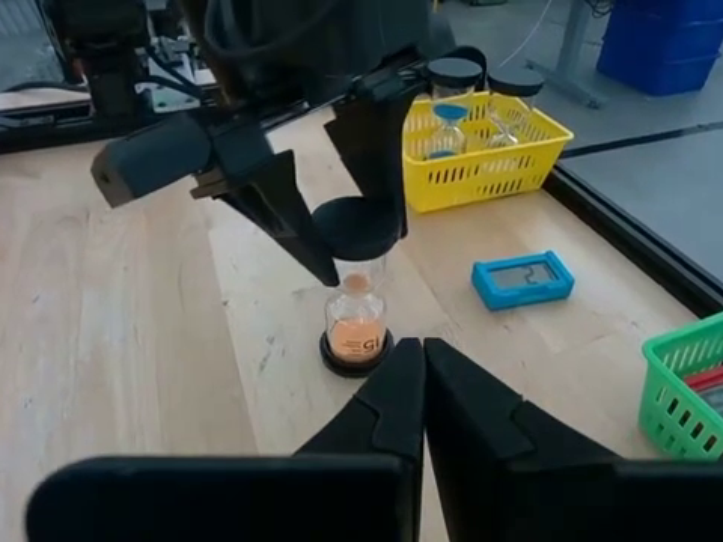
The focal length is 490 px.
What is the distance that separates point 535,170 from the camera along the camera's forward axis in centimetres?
42.4

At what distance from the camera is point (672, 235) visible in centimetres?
172.7

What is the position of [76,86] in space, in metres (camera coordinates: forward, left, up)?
(0.590, 0.340, 0.220)

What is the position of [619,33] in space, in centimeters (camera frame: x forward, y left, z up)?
(270.2, -145.1, 133.3)

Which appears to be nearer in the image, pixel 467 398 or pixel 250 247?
pixel 467 398

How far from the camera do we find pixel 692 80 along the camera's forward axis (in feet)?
8.805

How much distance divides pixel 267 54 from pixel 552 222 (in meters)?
0.300

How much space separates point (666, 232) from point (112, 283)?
6.218 feet

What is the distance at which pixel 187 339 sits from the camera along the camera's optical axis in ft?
1.051

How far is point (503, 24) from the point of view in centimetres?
341.8

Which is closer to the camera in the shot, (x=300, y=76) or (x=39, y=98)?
(x=300, y=76)

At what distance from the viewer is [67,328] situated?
329 mm

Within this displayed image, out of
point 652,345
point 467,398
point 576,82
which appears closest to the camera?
point 467,398

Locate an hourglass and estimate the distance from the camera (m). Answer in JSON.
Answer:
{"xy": [357, 315], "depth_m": 0.277}

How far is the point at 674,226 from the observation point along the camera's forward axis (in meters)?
1.776

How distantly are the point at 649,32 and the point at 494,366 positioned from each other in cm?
297.7

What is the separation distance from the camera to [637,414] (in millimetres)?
263

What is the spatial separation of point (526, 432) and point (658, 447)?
245 mm
